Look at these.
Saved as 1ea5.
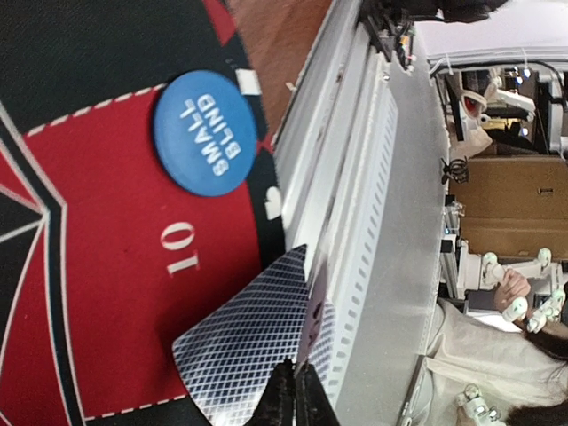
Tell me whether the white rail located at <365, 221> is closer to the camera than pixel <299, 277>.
no
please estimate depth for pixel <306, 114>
approx. 0.170 m
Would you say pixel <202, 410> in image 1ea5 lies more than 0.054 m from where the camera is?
yes
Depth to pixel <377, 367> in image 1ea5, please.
approx. 0.280 m
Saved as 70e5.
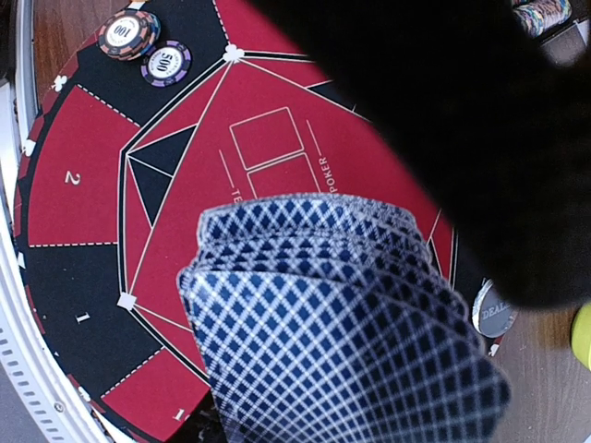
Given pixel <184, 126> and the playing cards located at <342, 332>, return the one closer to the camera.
the playing cards located at <342, 332>
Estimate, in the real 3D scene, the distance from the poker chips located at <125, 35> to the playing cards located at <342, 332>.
approx. 0.237 m
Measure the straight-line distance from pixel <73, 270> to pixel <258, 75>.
approx. 0.210 m
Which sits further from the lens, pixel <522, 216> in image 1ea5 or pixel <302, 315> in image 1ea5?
pixel <522, 216> in image 1ea5
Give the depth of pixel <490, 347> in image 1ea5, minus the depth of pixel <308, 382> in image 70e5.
0.634 m
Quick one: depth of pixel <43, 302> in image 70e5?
approx. 0.194 m
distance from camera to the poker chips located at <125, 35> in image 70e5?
approx. 0.176 m
